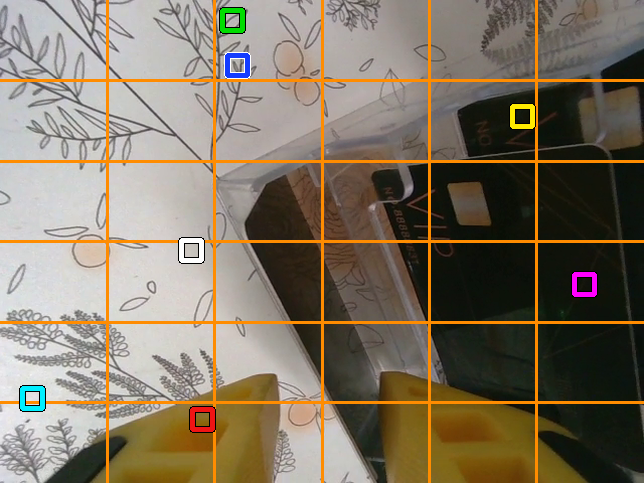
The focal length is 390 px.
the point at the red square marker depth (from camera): 7.1 centimeters
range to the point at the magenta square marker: 7.8 centimeters
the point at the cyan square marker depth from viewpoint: 10.8 centimeters
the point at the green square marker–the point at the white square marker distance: 6.5 centimeters
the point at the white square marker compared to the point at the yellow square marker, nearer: the point at the yellow square marker
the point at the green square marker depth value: 10.6 centimeters
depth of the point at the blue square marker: 10.9 centimeters
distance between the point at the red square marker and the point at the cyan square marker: 7.1 centimeters
